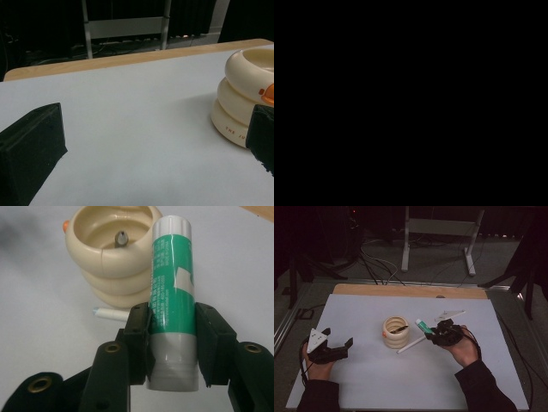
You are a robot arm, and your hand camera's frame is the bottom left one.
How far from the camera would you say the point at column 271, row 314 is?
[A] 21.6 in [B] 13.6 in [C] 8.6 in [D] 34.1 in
C
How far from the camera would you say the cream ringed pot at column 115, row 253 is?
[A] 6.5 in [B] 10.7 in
A
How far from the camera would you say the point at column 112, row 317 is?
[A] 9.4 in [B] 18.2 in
A
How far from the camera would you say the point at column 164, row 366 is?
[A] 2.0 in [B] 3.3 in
B
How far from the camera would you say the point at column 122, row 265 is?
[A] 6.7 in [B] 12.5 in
A
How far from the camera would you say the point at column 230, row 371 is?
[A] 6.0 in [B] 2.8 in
B
